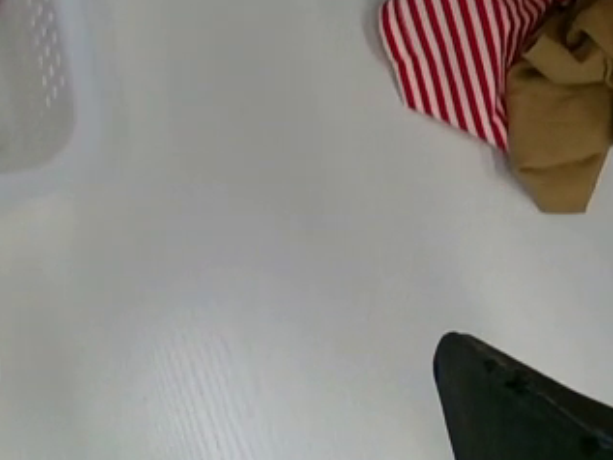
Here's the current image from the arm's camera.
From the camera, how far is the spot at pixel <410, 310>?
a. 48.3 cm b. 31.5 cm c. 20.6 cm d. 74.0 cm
a
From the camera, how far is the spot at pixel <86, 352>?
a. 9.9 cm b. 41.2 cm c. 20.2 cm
b
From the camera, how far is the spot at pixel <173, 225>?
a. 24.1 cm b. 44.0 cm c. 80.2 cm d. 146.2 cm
b
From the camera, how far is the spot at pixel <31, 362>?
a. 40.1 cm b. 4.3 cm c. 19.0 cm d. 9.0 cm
a
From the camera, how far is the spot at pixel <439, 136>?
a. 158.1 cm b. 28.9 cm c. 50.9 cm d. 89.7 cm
c
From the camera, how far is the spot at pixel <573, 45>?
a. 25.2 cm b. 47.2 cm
b
